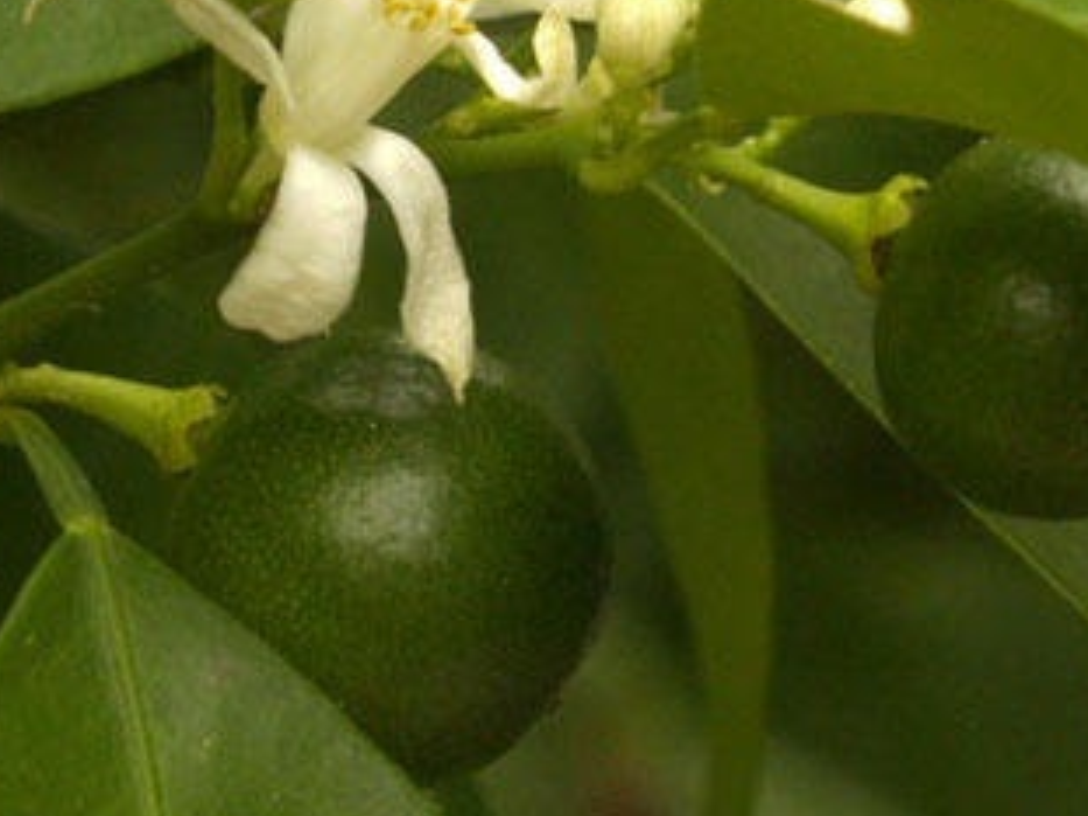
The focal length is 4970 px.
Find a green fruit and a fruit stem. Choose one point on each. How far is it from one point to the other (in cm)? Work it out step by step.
Green fruit: pixel (400, 544), depth ≈ 27.7 cm
Fruit stem: pixel (103, 404), depth ≈ 28.5 cm
Difference in the image plane ≈ 1.8 cm
Depth difference = 28.5 - 27.7 = 0.8 cm
Total distance = √(difference in the image plane² + depth difference²) = √(1.8² + 0.8²) = 2.0 cm
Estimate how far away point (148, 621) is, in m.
0.272
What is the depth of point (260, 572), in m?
0.278
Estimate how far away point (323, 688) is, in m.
0.278
